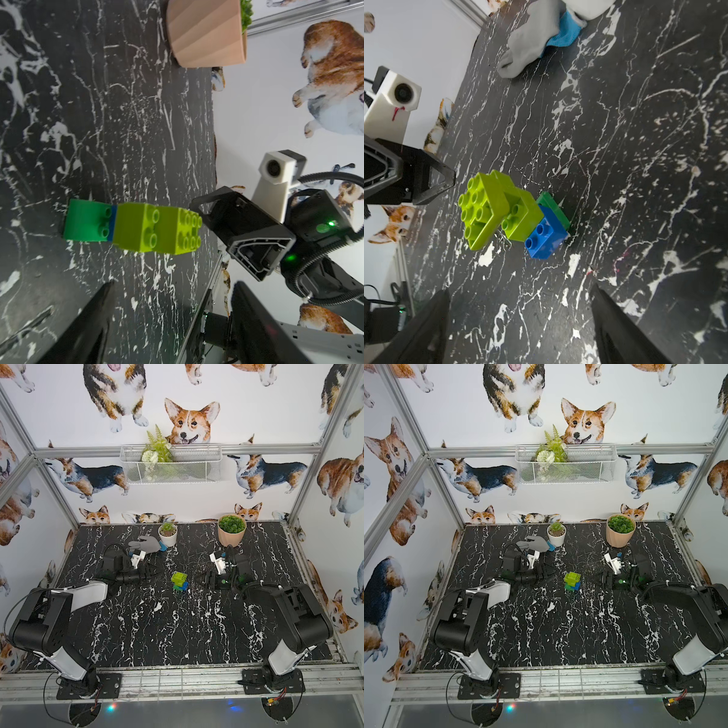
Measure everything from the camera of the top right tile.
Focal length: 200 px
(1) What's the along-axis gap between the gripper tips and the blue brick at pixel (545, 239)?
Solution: 68 mm
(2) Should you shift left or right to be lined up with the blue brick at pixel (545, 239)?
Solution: Right
